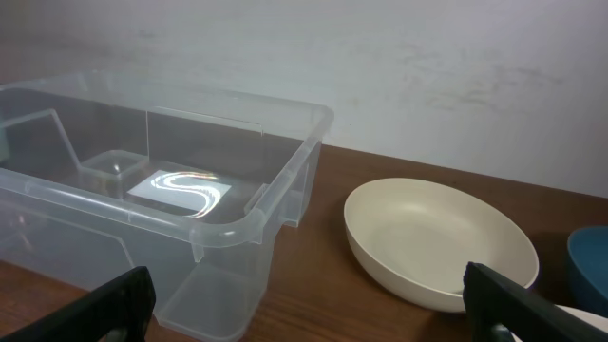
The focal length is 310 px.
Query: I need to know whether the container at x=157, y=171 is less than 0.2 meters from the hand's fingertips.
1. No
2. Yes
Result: 1
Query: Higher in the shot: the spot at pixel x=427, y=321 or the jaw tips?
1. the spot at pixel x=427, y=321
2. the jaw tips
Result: 2
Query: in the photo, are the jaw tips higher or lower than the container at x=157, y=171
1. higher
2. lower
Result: 2
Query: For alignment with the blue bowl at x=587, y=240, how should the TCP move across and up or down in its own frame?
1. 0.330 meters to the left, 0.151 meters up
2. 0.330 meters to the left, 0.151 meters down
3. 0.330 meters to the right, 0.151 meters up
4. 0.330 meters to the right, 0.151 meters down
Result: 4
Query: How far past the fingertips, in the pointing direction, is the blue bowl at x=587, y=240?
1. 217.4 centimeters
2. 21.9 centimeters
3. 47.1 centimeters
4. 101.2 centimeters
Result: 2
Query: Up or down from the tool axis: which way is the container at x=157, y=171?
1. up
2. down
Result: 2
